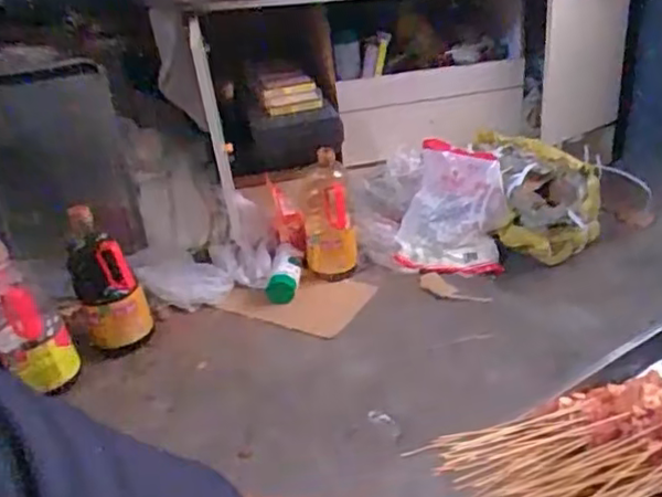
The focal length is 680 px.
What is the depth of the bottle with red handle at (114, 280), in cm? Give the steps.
Edges: (69, 208), (142, 344)
Real size ≈ 29.0 cm
Size in pixels = sqrt((142 - 69)^2 + (344 - 208)^2) = 154 px
Depth = focal length * real size / size in pixels = 680 * 29.0 / 154 = 128.1 cm
